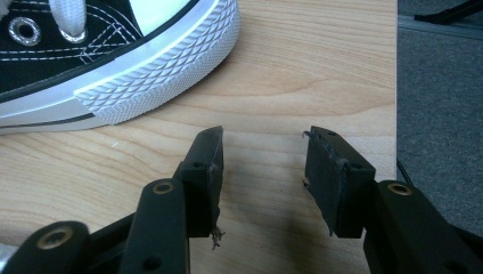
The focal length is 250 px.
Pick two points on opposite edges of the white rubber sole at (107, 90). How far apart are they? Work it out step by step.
Physical span ~ 12.3 cm
Endpoints: (27, 132), (239, 22)
Span in pixels = sqrt((239 - 27)**2 + (132 - 22)**2) = 239 px
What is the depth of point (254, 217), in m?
0.10
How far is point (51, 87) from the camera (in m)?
0.10
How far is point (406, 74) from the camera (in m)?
0.91
